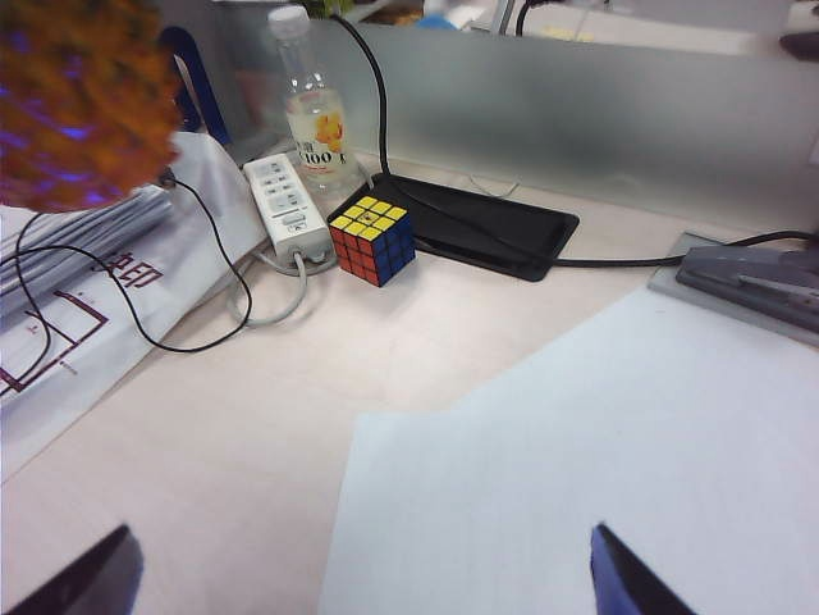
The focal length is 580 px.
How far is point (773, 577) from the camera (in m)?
0.348
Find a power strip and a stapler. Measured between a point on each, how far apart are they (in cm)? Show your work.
Power strip: pixel (291, 217), depth ~ 60.9 cm
Stapler: pixel (774, 282), depth ~ 47.6 cm
Gap across the image ~ 42.9 cm
Depth gap = 60.9 - 47.6 = 13.3 cm
Total distance = sqrt(gap across the image**2 + depth gap**2) = sqrt(42.9**2 + 13.3**2) = 44.9 cm
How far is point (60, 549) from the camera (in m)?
0.419
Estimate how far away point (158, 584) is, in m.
0.392
